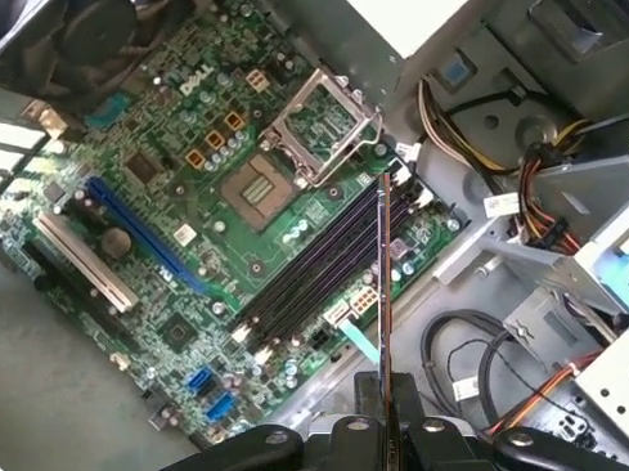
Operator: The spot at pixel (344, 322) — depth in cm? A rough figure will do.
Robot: 33 cm
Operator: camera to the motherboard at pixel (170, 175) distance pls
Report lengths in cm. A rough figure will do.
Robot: 36 cm
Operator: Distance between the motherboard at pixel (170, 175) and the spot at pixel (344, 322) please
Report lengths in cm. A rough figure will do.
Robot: 16 cm
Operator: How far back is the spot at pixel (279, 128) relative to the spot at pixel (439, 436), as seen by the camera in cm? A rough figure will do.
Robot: 23 cm
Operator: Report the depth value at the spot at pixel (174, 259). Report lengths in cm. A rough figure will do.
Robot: 35 cm
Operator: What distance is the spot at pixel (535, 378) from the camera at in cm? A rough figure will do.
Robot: 36 cm
